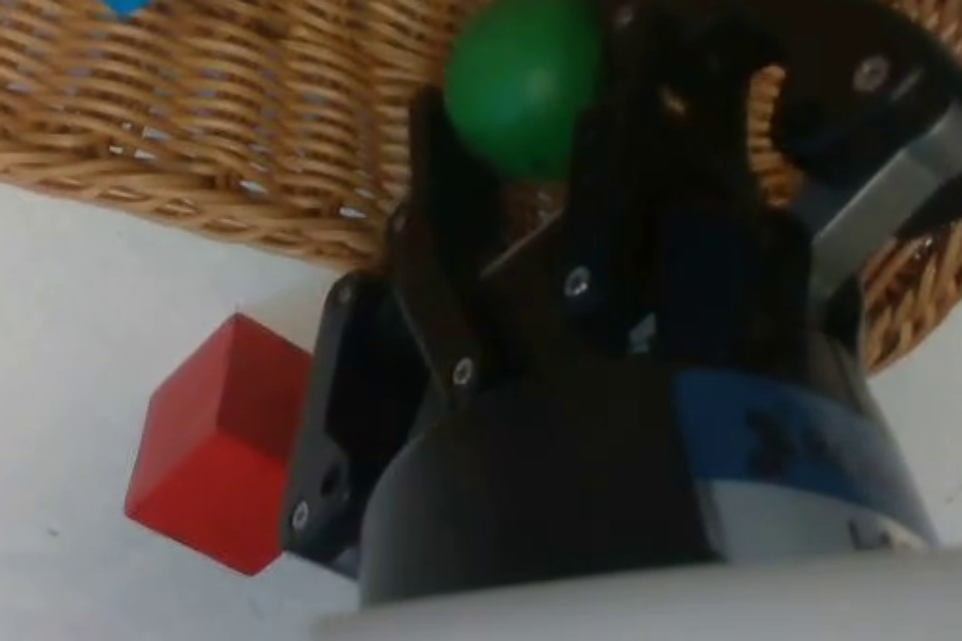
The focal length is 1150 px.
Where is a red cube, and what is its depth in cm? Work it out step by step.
Position in the image: (210, 475)
Endpoints: (196, 549), (253, 322)
Size in pixels = sqrt((253 - 196)**2 + (549 - 322)**2) = 234 px
True size ~ 7.0 cm
Distance = focal length * true size / size in pixels = 1150 * 7.0 / 234 = 34.4 cm
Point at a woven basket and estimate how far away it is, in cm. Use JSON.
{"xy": [235, 112], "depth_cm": 26.9}
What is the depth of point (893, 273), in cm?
27.4
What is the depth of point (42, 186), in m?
0.254
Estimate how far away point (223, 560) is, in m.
0.357
